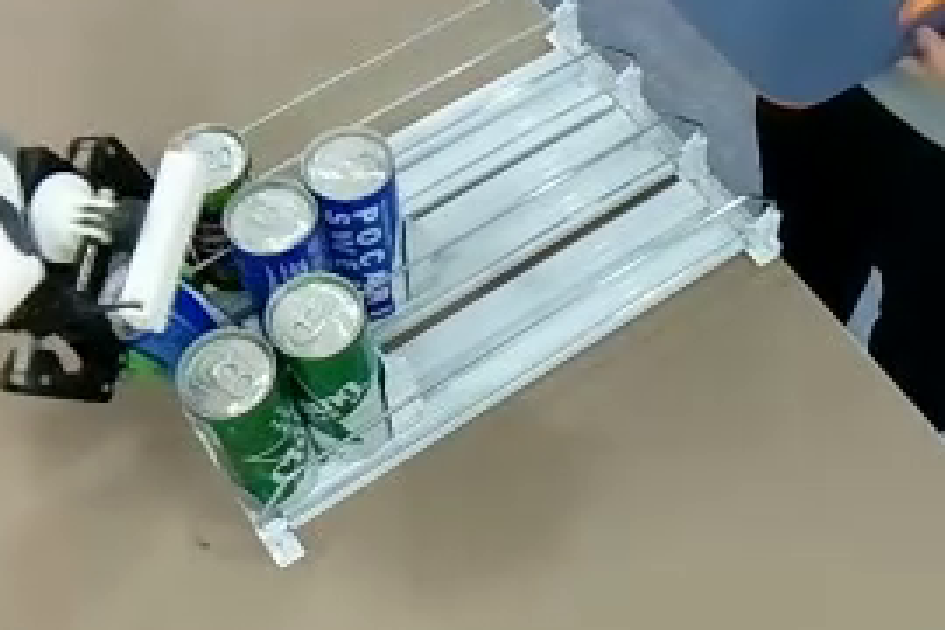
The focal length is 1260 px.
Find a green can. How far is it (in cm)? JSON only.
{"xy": [236, 400], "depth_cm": 61.9}
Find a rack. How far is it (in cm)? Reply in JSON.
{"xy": [561, 208], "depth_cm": 83.2}
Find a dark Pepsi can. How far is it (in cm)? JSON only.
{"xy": [351, 162], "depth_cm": 68.2}
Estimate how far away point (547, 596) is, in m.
0.72
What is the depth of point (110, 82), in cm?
89.7
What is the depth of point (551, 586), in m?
0.72
